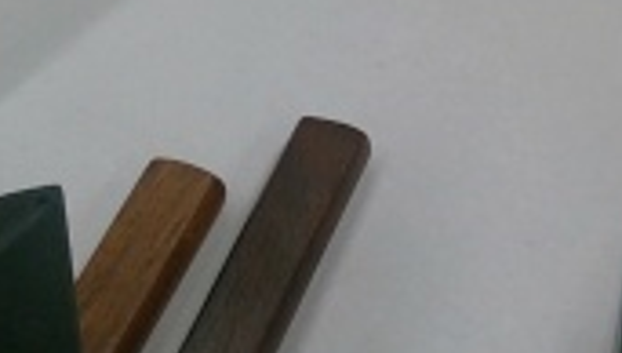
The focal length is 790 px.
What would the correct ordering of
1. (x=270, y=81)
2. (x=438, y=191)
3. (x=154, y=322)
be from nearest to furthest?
(x=154, y=322) < (x=438, y=191) < (x=270, y=81)

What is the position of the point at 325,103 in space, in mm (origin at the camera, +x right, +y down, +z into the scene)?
(4, -17, 182)

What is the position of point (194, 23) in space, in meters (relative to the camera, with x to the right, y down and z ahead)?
(-0.028, -0.038, 0.199)

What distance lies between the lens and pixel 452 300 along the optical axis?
0.151 m

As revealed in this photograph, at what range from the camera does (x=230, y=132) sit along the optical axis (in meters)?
0.177

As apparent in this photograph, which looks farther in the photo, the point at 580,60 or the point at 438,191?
the point at 580,60

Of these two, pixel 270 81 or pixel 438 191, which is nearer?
pixel 438 191

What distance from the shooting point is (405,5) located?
20.3 cm

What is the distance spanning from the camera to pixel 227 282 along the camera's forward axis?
0.143 metres

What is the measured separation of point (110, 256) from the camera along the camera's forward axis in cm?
14.5

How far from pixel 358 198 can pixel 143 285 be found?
4.8 centimetres

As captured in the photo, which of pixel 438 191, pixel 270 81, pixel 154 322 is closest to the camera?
pixel 154 322

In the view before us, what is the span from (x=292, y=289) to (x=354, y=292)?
1.5 cm

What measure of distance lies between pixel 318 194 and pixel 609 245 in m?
0.061

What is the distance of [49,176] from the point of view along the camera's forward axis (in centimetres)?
17.1

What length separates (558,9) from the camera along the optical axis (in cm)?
20.3

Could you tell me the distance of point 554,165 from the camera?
0.171m

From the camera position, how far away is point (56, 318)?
85 millimetres

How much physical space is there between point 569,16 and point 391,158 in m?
0.069

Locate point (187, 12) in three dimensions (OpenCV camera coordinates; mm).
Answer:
(-31, -41, 202)

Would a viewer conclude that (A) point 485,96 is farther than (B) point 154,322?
Yes

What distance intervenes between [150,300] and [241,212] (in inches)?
1.16

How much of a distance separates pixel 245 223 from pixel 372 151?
0.038m
